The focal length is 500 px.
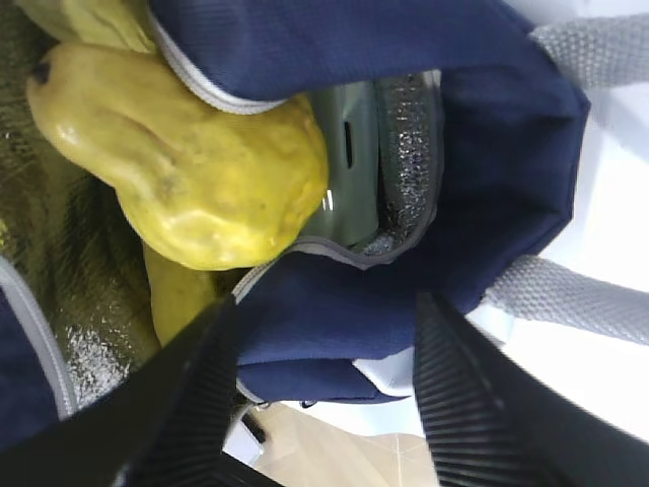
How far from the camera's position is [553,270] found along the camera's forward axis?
143mm

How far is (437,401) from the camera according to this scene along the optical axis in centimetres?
10.0

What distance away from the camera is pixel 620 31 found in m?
0.113

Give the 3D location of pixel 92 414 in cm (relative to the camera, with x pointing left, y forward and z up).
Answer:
(3.4, 7.2, -2.7)

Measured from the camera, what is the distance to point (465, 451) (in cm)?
8.4

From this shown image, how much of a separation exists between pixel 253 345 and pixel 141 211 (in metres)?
0.053

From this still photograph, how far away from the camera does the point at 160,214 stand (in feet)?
0.453

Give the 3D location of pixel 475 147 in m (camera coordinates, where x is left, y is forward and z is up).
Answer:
(-0.052, 0.176, 0.027)

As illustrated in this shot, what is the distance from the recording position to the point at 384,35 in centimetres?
11.2

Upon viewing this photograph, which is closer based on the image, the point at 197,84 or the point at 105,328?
the point at 197,84

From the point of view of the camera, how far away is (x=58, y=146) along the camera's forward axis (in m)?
0.125

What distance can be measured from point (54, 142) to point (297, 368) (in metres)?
0.104

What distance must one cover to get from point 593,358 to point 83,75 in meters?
0.242

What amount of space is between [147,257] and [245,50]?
124mm

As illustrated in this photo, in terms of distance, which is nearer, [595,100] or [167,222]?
[167,222]

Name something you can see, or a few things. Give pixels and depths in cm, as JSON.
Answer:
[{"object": "banana", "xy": [181, 294], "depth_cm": 21.0}, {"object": "sage-green lunch box", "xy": [354, 163], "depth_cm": 19.5}, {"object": "pear", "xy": [194, 172], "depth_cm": 13.4}]

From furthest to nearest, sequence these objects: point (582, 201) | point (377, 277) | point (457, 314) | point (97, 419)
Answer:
point (582, 201) → point (377, 277) → point (457, 314) → point (97, 419)

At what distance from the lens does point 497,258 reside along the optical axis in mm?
151
